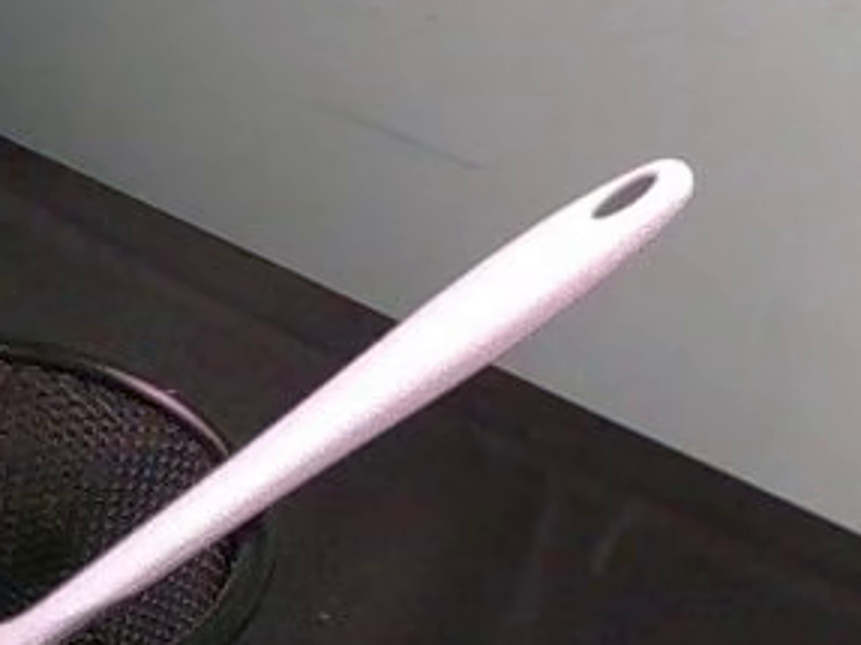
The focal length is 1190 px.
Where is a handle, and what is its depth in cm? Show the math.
Pixel: (571, 250)
Endpoints: (31, 641), (685, 169)
Size in the image = √((685 − 31)² + (641 − 169)²) = 807 px
Real size ≈ 12.7 cm
Depth = focal length × real size ÷ size in the image = 1190 × 12.7 ÷ 807 = 18.7 cm
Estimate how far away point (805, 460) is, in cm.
77.3
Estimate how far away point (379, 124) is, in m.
0.772
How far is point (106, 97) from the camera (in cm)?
82.9
